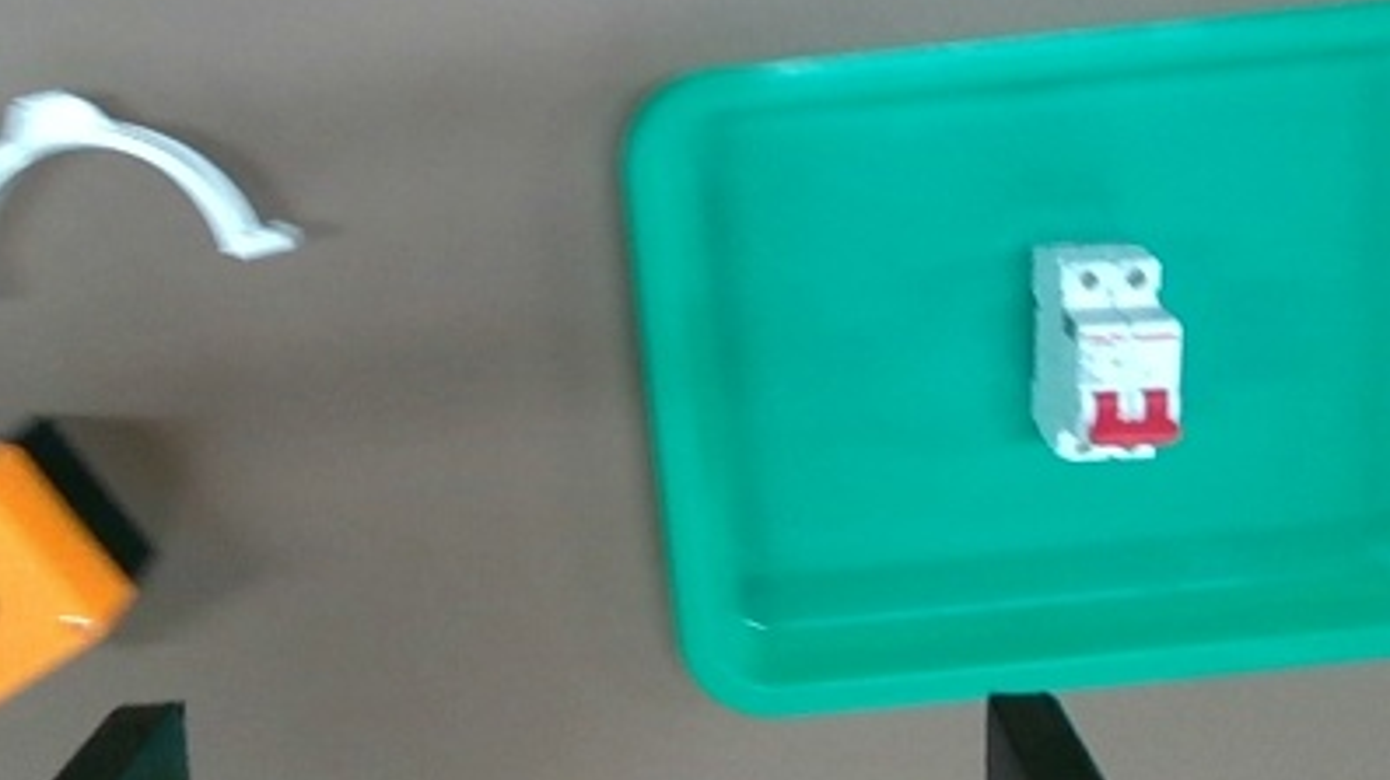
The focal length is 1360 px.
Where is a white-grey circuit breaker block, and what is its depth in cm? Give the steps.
Location: (1104, 351)
Edge pixels: (1108, 246), (1108, 456)
Size in the image = 456 - 246 = 210 px
Physical size ~ 7.6 cm
Depth = focal length * physical size / size in the image = 1360 * 7.6 / 210 = 49.2 cm
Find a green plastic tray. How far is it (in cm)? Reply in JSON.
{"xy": [705, 400], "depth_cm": 53.3}
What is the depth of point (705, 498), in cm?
53.2
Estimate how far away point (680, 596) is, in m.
0.541
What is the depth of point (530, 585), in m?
0.568
